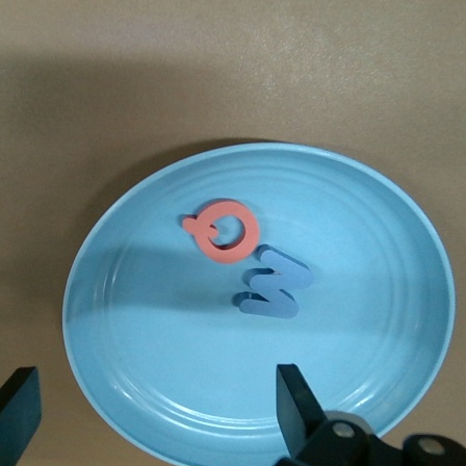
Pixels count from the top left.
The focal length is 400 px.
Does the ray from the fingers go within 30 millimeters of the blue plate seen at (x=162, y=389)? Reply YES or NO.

NO

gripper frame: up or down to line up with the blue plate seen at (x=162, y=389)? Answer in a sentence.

The gripper should go down.

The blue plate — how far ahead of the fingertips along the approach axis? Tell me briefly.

Approx. 68 millimeters.

